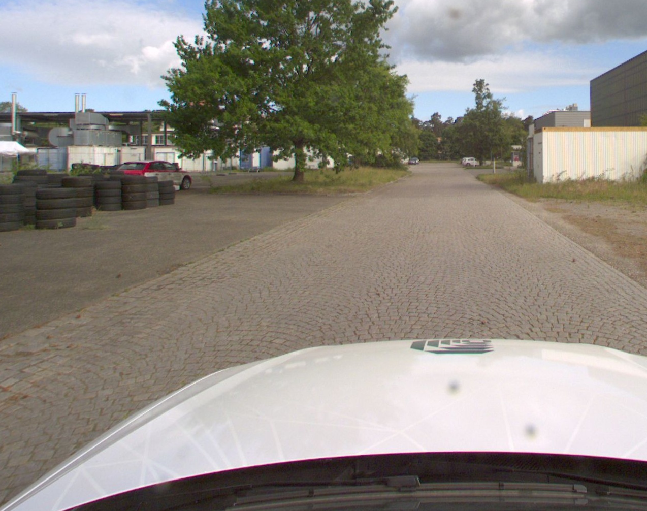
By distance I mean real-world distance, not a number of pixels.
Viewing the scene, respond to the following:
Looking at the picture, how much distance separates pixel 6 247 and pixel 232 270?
4858mm

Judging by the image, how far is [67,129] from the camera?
6527 centimetres

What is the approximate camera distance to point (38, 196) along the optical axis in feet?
38.8

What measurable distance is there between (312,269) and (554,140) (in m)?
16.5

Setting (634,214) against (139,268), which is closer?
(139,268)

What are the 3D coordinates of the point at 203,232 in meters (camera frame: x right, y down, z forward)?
(-2.33, -0.54, 11.16)

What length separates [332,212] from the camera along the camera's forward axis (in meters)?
15.5

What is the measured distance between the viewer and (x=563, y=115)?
2716 inches

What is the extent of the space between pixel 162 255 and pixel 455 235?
5.13 metres

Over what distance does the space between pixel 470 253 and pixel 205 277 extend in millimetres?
3809

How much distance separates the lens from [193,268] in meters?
7.96

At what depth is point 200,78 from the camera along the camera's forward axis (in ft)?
63.9

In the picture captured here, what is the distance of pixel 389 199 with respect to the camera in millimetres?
19177

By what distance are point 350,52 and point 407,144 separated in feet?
94.5

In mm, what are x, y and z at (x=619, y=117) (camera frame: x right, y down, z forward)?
(28610, -12676, 41685)

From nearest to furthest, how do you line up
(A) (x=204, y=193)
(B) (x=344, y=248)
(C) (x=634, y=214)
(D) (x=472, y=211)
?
(B) (x=344, y=248) < (C) (x=634, y=214) < (D) (x=472, y=211) < (A) (x=204, y=193)

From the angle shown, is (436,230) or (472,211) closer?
(436,230)

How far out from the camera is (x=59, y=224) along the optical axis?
39.1ft

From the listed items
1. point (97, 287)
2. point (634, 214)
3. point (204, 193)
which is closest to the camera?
point (97, 287)

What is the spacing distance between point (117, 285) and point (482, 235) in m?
5.97

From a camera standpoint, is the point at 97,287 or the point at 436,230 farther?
the point at 436,230

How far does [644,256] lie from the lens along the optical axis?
6748 millimetres

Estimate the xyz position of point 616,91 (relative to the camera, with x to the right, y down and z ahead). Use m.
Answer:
(28.82, -15.52, 42.13)
